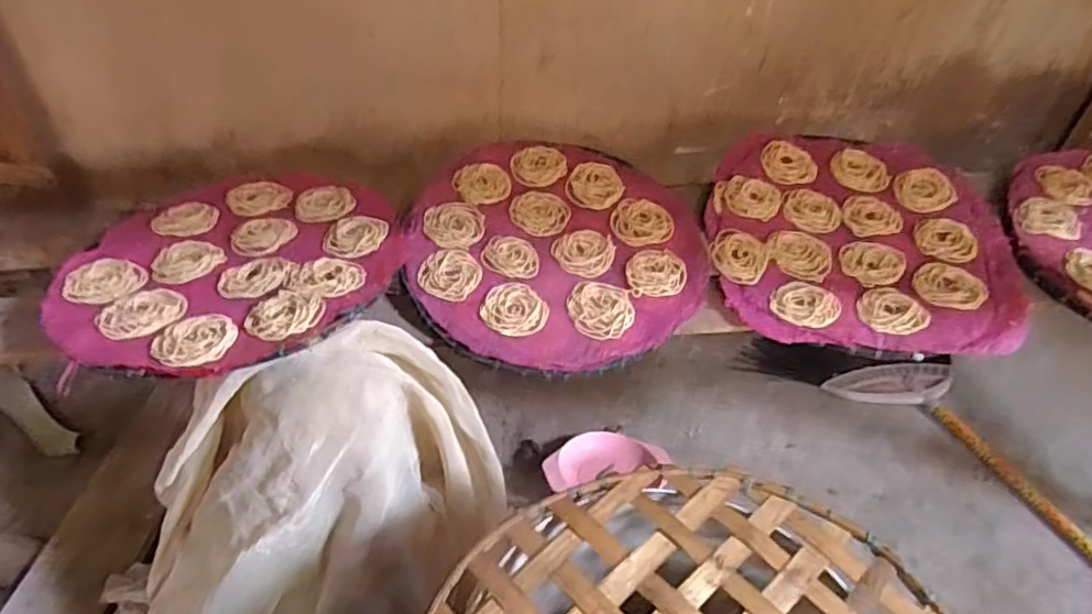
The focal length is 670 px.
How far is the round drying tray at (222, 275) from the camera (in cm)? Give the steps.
Edges: (45, 335), (395, 217)
Physical span ≈ 40.4 cm
Span in pixels = √((395 - 45)² + (335 - 217)²) = 369 px
Depth = focal length × physical span / span in pixels = 670 × 40.4 / 369 = 73.4 cm
